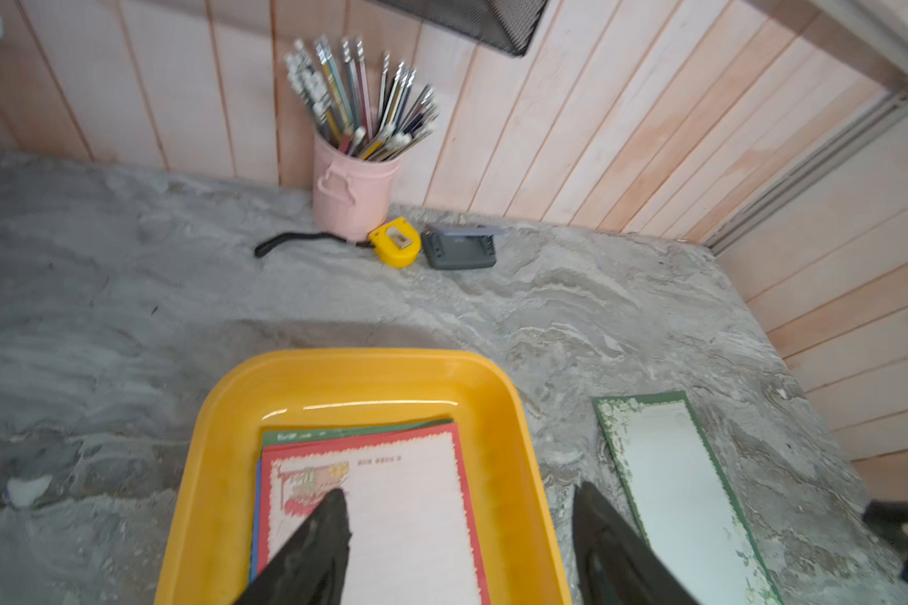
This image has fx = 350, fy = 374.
The gripper is lined up with the paper seen at <402, 509> once it moves 2.0 inches to the left and 7.7 inches down.
The along-axis distance from the fingertips to the paper seen at <402, 509> works out to 5.1 inches.
